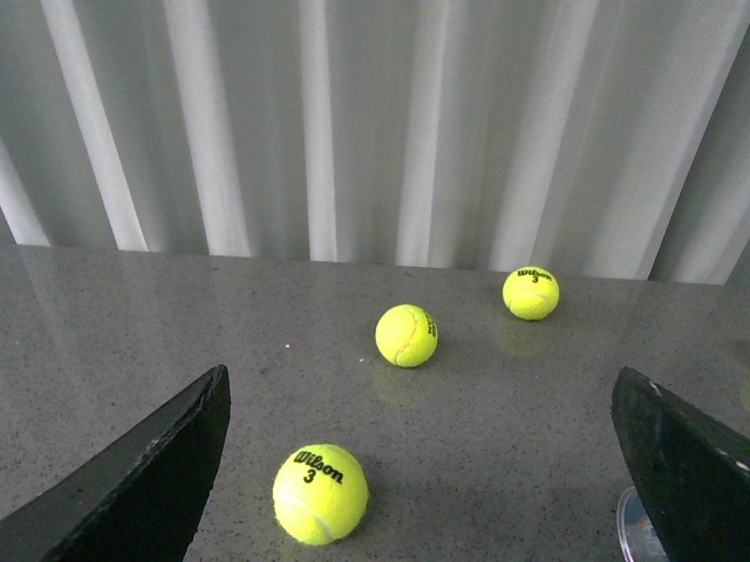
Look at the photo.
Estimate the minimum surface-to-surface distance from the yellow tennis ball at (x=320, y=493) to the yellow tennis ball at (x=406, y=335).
154 millimetres.
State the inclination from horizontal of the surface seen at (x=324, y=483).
23 deg.
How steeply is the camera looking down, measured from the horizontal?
30 deg.
